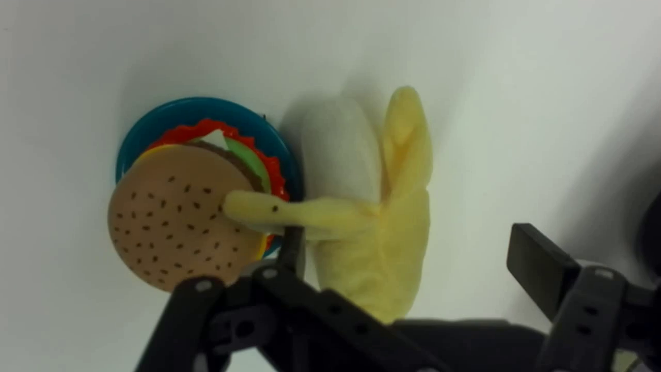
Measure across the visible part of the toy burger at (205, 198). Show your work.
Actual size ≈ 8.1 cm
Edge pixels: (118, 252), (275, 156)
Apparent size = √((275 - 118)² + (252 - 156)²) = 184 px
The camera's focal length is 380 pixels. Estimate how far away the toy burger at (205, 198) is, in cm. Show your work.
Distance from the camera = focal length × actual size / apparent size = 380 × 8.1 / 184 = 16.7 cm
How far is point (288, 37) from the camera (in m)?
0.192
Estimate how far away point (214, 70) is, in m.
0.196
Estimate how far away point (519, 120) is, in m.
0.211
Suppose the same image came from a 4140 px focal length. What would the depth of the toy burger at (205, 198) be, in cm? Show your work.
Distance from the camera = focal length × actual size / apparent size = 4140 × 8.1 / 184 = 182.2 cm
